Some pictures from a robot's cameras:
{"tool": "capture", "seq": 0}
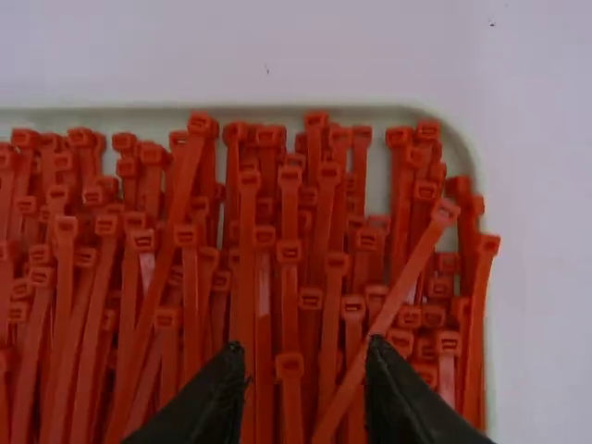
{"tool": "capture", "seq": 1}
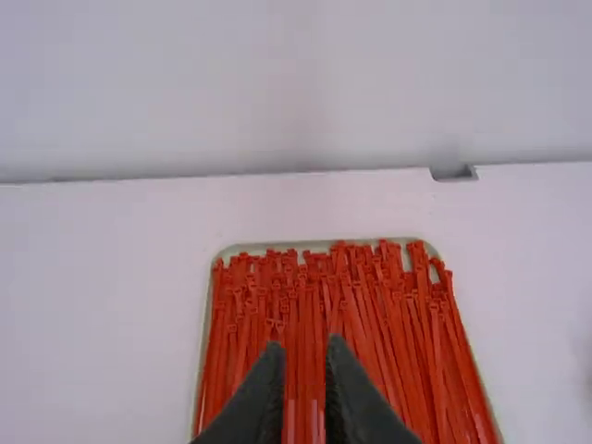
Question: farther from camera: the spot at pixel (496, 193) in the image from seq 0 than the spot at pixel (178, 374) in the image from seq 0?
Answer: yes

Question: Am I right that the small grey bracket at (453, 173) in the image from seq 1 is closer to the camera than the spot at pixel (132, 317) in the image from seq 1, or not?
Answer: no

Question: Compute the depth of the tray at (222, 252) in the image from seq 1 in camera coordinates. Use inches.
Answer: 16.6

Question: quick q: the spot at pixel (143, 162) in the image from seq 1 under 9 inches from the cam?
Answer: no

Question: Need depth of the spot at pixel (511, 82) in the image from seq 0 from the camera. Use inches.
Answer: 6.5

